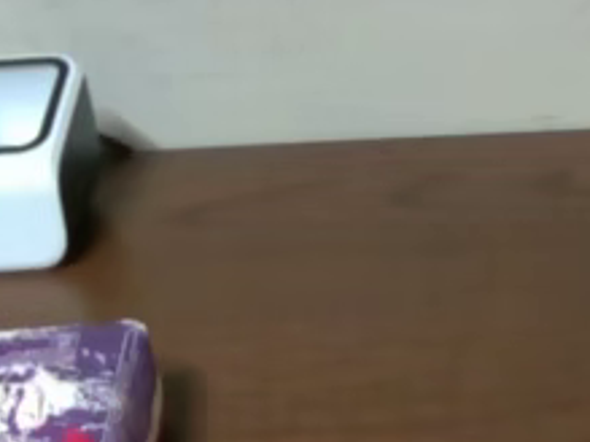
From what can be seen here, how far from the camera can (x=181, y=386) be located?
15.46 inches

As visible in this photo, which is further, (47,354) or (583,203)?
(583,203)

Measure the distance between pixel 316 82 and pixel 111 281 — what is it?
0.213 m

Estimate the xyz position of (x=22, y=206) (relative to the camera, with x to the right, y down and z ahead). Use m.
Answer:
(-0.143, -0.007, 0.481)

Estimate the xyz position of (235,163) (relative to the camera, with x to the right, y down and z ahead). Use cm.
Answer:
(-3.9, -3.9, 60.9)

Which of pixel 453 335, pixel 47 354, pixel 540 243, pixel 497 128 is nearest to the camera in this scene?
pixel 47 354

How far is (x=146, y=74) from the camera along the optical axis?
2.027ft

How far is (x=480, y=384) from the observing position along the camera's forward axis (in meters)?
0.372

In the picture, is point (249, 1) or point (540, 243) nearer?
point (540, 243)

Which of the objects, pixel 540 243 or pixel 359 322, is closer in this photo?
pixel 359 322

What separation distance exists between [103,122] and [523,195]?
11.77 inches

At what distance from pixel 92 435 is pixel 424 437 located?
0.134 metres

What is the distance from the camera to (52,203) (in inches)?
18.86

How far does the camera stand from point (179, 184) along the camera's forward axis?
0.585 meters

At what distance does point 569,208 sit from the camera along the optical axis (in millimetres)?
506

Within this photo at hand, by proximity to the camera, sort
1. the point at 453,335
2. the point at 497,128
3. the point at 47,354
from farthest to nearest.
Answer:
1. the point at 497,128
2. the point at 453,335
3. the point at 47,354

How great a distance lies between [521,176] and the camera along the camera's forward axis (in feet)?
1.811

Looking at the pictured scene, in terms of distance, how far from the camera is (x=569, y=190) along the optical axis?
52.7 cm

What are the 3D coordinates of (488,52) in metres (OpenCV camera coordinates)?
(0.132, -0.114, 0.590)

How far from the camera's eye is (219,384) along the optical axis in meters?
0.392

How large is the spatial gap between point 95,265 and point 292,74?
0.199m

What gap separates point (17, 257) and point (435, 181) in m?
0.253

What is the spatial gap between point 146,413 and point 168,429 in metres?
0.050
